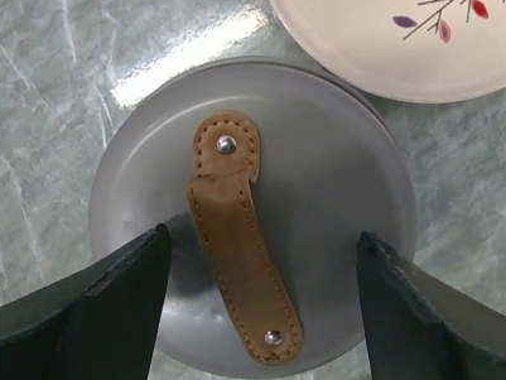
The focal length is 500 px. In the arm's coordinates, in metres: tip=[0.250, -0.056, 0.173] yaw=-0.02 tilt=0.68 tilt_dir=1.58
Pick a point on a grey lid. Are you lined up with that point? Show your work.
Grey lid: at (332, 178)
Going straight down, the gripper lands at: (262, 241)
Offset right in the image ≈ 0.021 m
Offset up in the image ≈ 0.018 m
Image right, in the arm's axes = (cos(yaw), sin(yaw)) = (cos(-0.02), sin(-0.02)) = (1.000, -0.020)
Image up, in the arm's axes = (-sin(yaw), cos(yaw)) = (0.020, 1.000)
Move = offset right × image right + offset up × image up = 0.021 × (1.000, -0.020) + 0.018 × (0.020, 1.000) = (0.021, 0.018) m
Goal = tip + move = (0.250, -0.056) + (0.021, 0.018) = (0.271, -0.038) m
Distance to move = √(0.021² + 0.018²) = 0.028 m
Lined up (within 0.02 m)? 0.028 ≥ 0.02, so no
